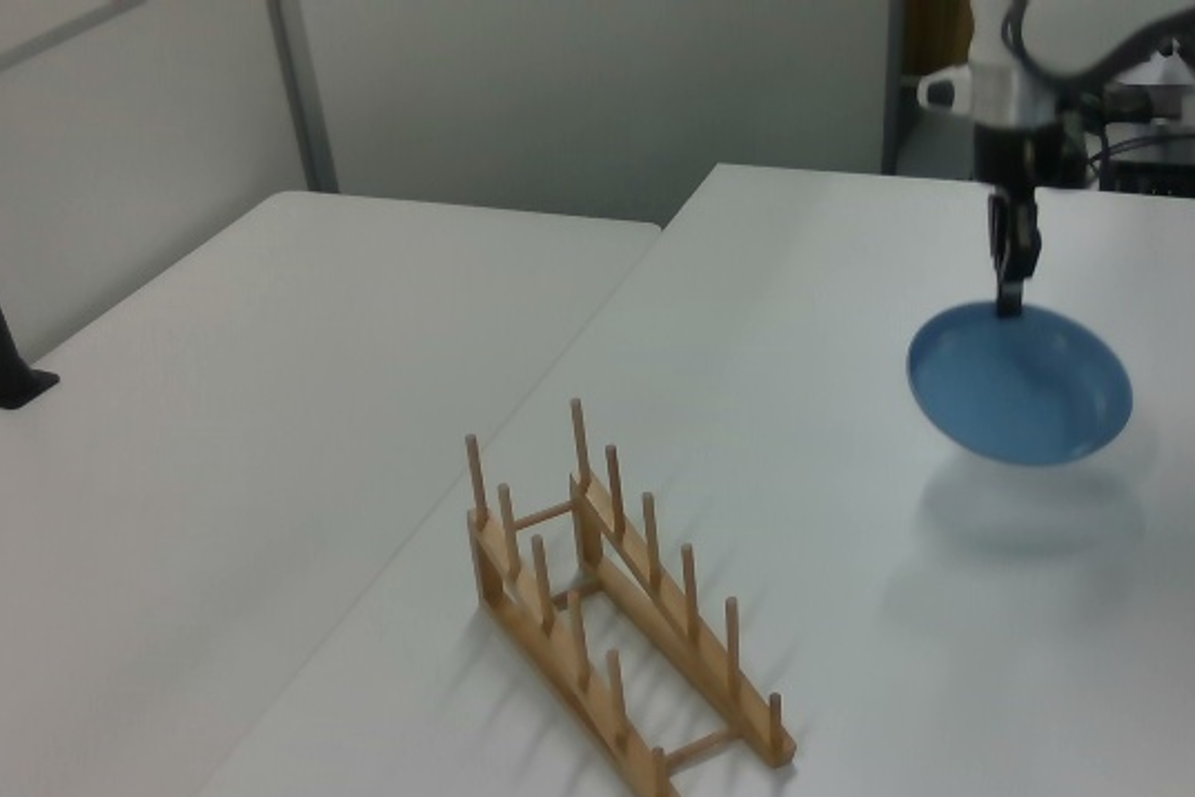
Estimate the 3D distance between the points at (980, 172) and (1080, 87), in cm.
17.7
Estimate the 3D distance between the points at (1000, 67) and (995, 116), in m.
0.039
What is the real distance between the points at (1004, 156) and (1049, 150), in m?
0.038
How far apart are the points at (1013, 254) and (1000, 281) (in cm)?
6.9
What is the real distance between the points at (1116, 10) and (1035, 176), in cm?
21.2
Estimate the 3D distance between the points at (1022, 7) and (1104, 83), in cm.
8.2
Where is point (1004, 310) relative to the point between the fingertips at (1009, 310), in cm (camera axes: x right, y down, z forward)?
-0.7, 0.2, -1.2
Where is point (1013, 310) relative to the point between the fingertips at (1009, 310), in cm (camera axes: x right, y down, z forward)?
0.0, 0.3, -1.6
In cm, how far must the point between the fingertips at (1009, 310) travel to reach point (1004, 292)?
2.5
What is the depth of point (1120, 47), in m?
0.969
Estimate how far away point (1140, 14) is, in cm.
95.1
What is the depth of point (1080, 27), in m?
0.969
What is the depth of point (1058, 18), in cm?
97.5
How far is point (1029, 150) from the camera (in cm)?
114.6
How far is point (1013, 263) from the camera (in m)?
1.189
